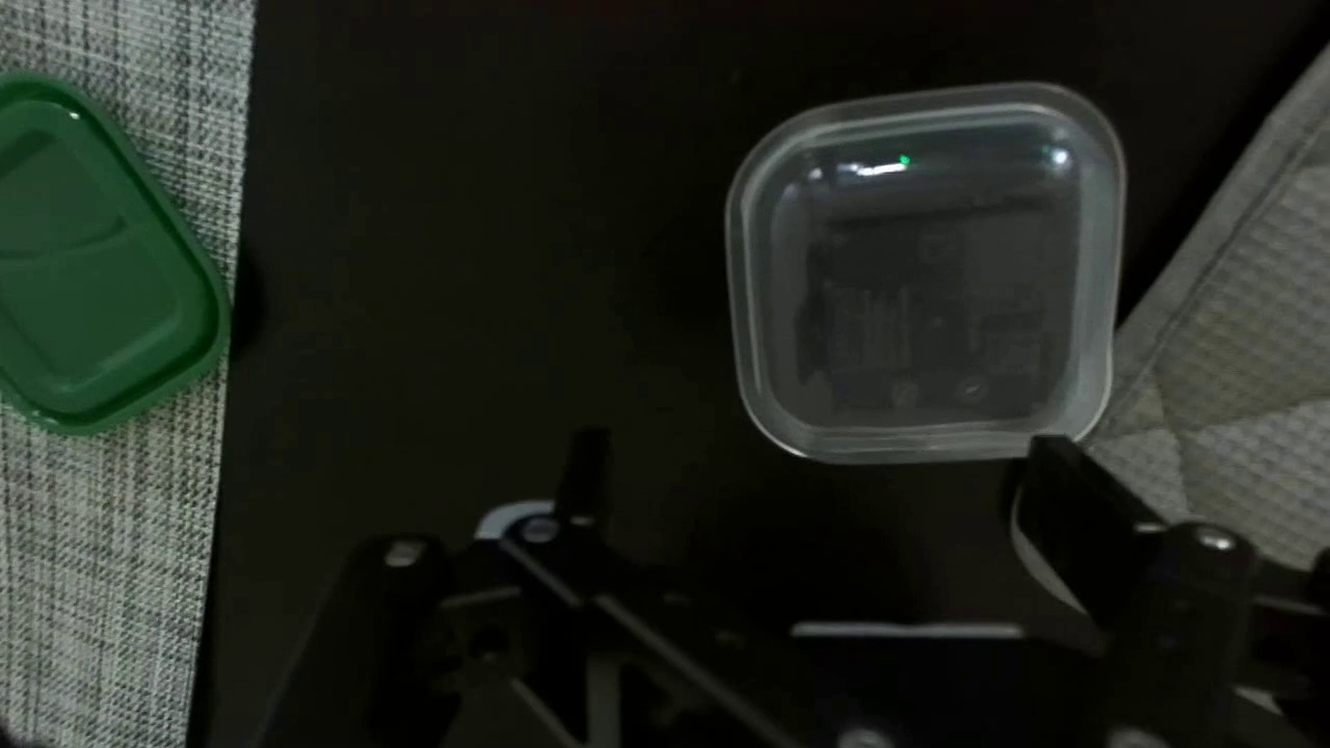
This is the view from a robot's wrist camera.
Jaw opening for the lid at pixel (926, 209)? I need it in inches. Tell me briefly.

Roughly 3.7 in.

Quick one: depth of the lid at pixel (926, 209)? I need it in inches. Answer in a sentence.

The depth is 7.3 in.

